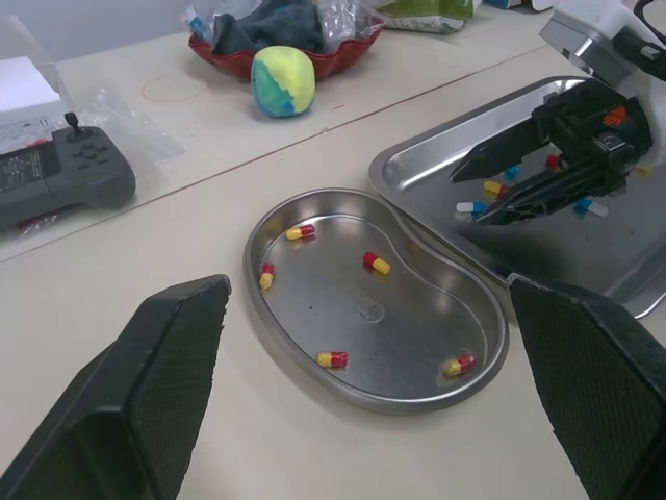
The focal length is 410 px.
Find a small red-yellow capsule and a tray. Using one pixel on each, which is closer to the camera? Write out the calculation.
Small red-yellow capsule: at (370, 259), depth ≈ 27.4 cm
Tray: at (429, 313), depth ≈ 24.6 cm
Compare the depths: 24.6 < 27.4
Closer to the camera: tray
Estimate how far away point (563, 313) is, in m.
0.077
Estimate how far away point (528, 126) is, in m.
0.283
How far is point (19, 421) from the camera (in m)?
0.203
